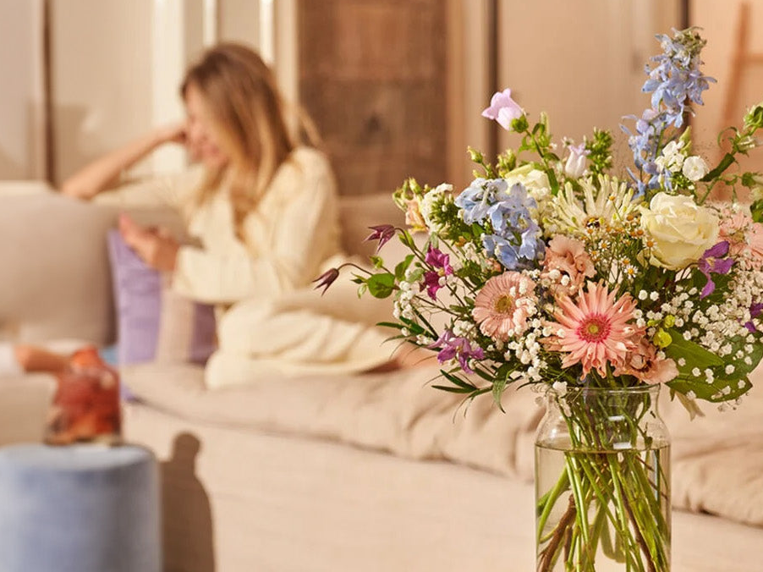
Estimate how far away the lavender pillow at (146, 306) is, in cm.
381.1
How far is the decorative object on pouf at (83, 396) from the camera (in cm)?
351.2
